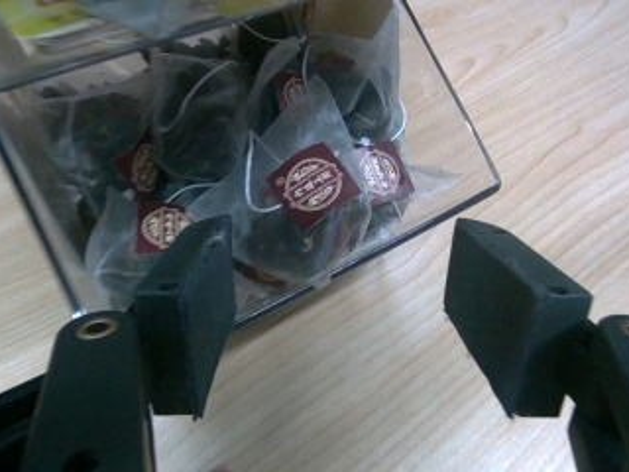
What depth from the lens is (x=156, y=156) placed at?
128 mm

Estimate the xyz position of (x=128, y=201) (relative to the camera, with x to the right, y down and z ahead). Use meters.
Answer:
(-0.054, -0.010, 0.122)

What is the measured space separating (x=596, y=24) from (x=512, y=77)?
0.405ft

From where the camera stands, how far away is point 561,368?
0.076 m

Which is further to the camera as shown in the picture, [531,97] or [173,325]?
[531,97]

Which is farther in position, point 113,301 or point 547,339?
point 113,301

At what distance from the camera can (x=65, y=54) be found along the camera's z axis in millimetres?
77

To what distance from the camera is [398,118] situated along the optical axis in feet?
0.462

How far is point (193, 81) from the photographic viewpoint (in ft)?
0.441

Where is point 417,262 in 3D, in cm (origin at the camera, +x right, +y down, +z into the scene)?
(5.1, 1.3, 21.3)

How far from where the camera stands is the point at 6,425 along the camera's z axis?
63 millimetres

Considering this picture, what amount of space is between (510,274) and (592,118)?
26.8 cm

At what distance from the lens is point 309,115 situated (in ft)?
0.419

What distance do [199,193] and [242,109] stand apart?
31mm

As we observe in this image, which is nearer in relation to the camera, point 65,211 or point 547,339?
point 547,339

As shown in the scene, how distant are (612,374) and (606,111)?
0.977ft

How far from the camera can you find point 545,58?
1.078 ft

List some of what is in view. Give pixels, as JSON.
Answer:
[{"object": "clear wall", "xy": [435, 109]}]
